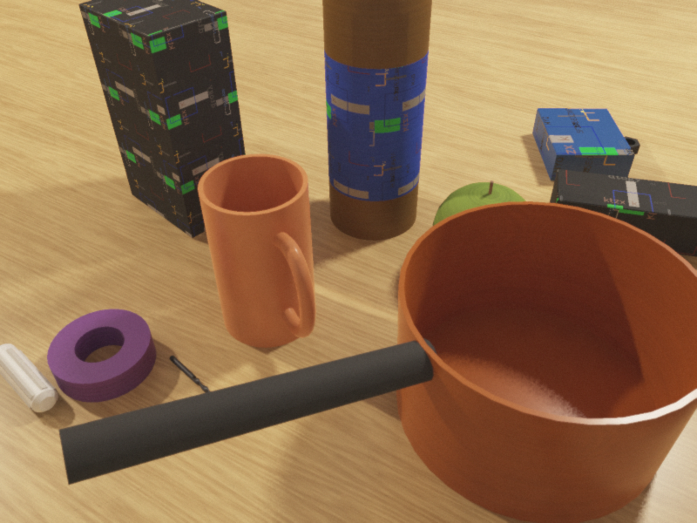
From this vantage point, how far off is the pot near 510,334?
445 millimetres.
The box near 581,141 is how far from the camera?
593 millimetres.
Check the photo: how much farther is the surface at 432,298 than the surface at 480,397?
131 millimetres.
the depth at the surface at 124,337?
432 millimetres.
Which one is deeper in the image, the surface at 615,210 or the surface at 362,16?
The surface at 615,210.
